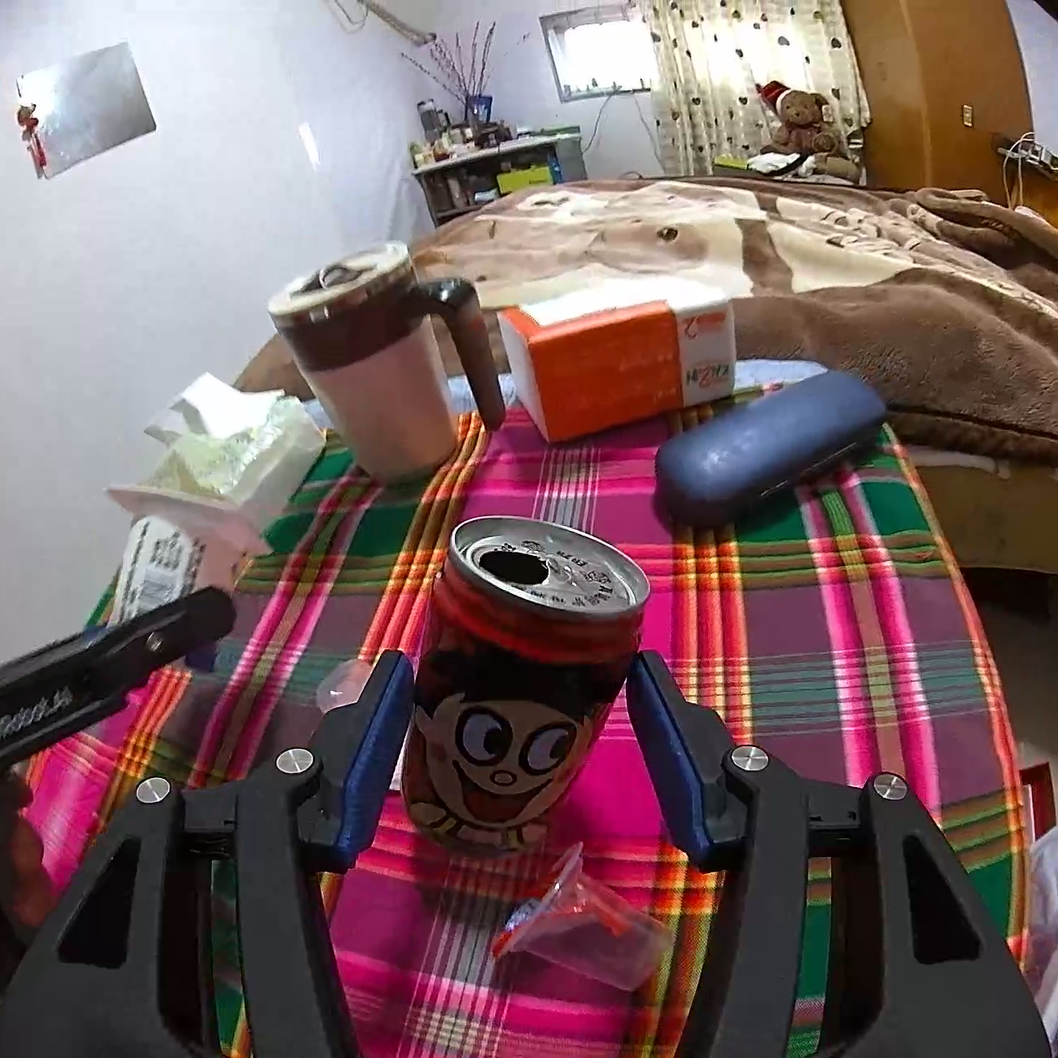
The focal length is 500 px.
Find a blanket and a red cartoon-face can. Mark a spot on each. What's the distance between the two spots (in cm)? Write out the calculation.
Blanket: at (827, 626), depth ≈ 17.3 cm
Red cartoon-face can: at (537, 608), depth ≈ 9.4 cm
Gap across the image ≈ 12.4 cm
Depth gap = 17.3 − 9.4 = 7.9 cm
Straight-line distance = √(gap across the image² + depth gap²) = √(12.4² + 7.9²) = 14.7 cm
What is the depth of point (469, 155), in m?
1.760
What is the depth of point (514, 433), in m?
0.312
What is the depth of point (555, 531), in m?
0.128
